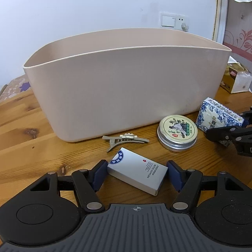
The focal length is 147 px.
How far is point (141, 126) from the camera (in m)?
0.22
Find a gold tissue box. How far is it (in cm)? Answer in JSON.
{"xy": [236, 80], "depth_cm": 27.9}
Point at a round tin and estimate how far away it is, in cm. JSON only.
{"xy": [177, 132], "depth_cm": 18.3}
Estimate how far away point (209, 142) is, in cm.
19.4
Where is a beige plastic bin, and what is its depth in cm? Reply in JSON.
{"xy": [126, 86], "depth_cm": 14.4}
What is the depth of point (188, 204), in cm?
6.2
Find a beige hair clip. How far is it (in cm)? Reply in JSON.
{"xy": [125, 138], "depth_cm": 18.5}
